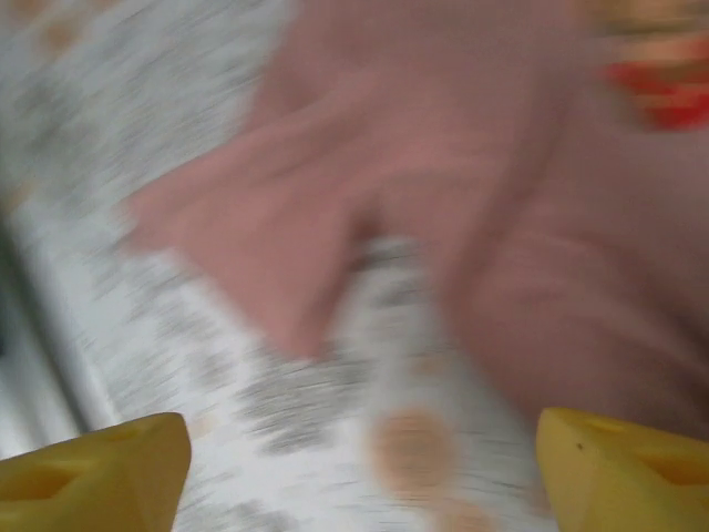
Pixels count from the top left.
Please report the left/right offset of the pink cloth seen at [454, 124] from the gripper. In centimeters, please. right: 5.1
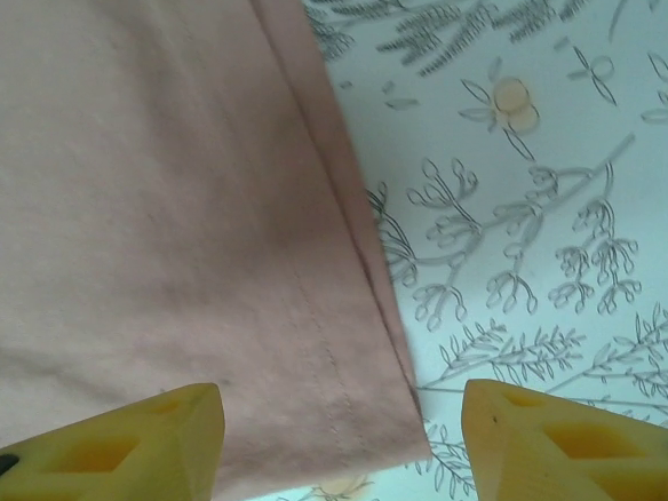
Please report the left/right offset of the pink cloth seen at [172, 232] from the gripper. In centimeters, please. left: 5.1
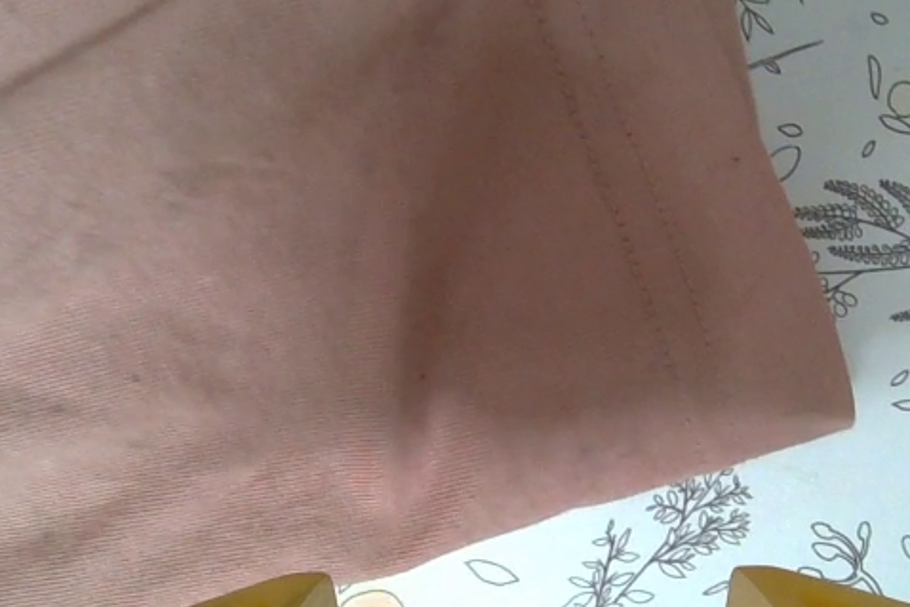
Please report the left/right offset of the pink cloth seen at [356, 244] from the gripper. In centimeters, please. left: 2.9
